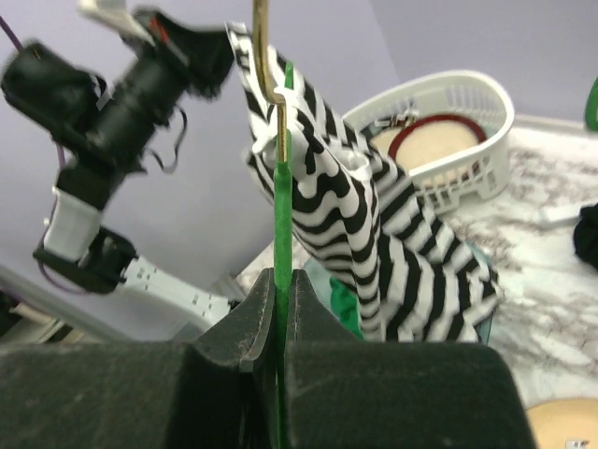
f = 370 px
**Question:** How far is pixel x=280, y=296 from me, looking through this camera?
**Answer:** Depth: 11.3 cm.

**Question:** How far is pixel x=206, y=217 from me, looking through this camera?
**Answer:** Depth: 90.8 cm.

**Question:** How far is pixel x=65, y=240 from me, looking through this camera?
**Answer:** Depth: 49.6 cm.

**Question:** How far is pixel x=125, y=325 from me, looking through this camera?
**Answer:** Depth: 90.4 cm.

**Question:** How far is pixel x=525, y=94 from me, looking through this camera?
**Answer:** Depth: 80.3 cm.

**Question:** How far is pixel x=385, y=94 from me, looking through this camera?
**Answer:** Depth: 88.3 cm.

